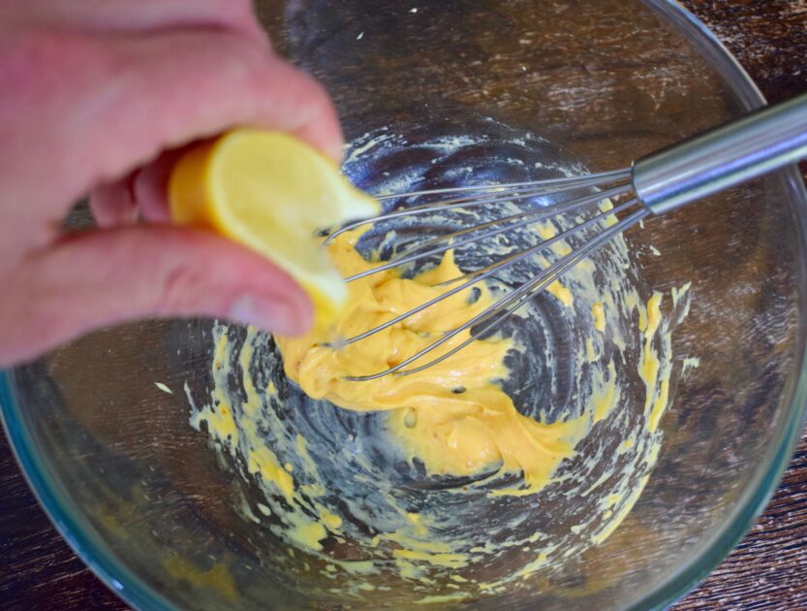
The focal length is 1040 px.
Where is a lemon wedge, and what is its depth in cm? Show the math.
Pixel: (271, 204)
Endpoints: (190, 149), (345, 285)
Span in the image = √((345 - 190)² + (285 - 149)²) = 206 px
Actual span ≈ 5.4 cm
Distance from the camera = focal length × actual span / span in the image = 1040 × 5.4 / 206 = 27.3 cm
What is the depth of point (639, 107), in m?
0.365
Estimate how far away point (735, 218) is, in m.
0.353
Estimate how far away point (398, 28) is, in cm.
37.1
